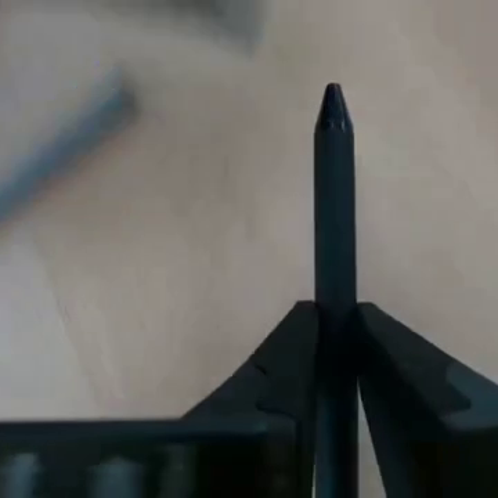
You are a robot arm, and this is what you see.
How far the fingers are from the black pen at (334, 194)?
3.2 centimetres
